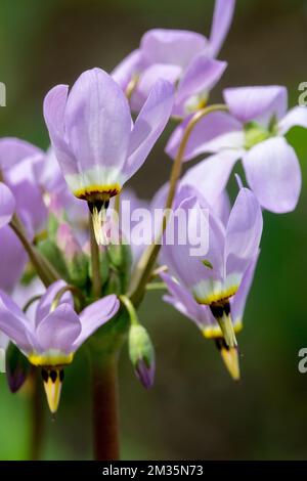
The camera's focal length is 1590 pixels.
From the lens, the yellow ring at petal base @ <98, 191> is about 20.8 cm away.
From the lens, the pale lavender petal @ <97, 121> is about 20.6 cm away.
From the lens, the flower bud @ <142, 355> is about 21.3 cm away.
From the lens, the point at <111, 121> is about 20.6 cm away.
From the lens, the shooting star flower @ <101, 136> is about 20.6 cm away.
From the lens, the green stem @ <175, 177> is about 22.4 cm away.
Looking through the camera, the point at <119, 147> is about 20.7 cm away.
